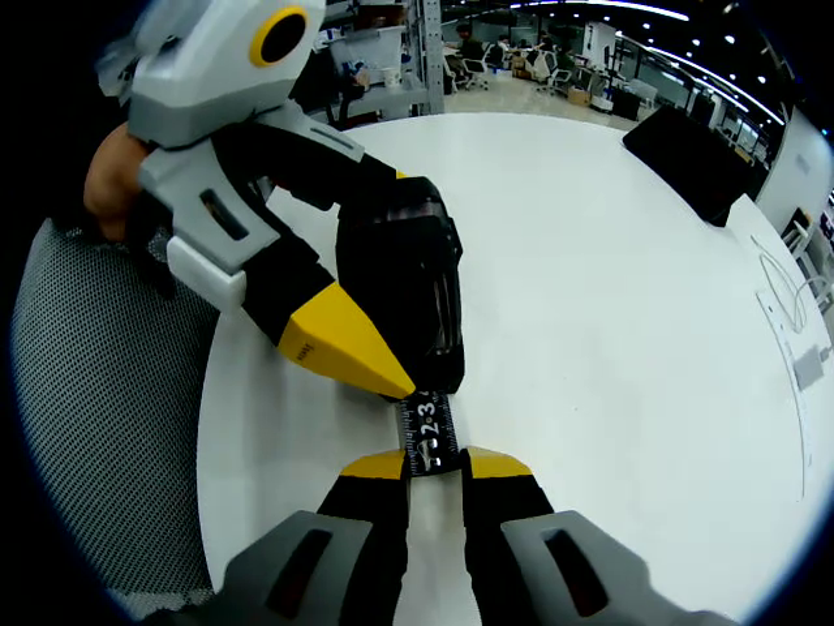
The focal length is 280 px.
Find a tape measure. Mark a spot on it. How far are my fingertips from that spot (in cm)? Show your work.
Where the fingertips would meet: pixel (436, 447), depth ≈ 12.5 cm
Tape measure: pixel (433, 450), depth ≈ 11.2 cm
Ahead = object depth - fingertip depth = 11.2 - 12.5 = -1.3 cm
Right of the fingertips ≈ -0.2 cm
Down from the fingertips ≈ -0.5 cm
Straight-line distance = √(ahead² + right² + down²) = √((-1.3)² + (-0.2)² + (-0.5)²) = 1.4 cm
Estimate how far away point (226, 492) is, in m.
0.111
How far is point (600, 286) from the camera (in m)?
0.171
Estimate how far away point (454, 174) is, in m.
0.255
